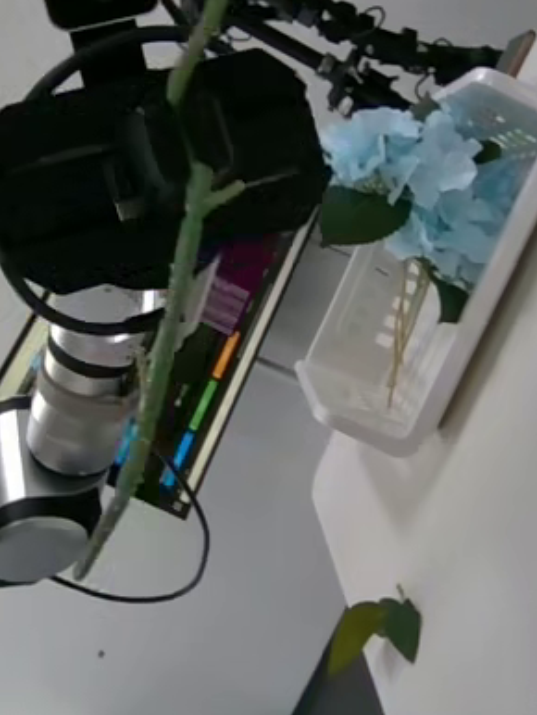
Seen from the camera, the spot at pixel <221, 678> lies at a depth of 2790mm.
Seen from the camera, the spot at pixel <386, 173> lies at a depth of 672mm.
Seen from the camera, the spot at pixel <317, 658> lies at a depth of 2795mm.
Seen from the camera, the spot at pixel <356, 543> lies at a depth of 830mm.
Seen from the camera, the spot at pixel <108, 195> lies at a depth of 241mm.
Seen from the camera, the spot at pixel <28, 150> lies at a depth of 232mm.
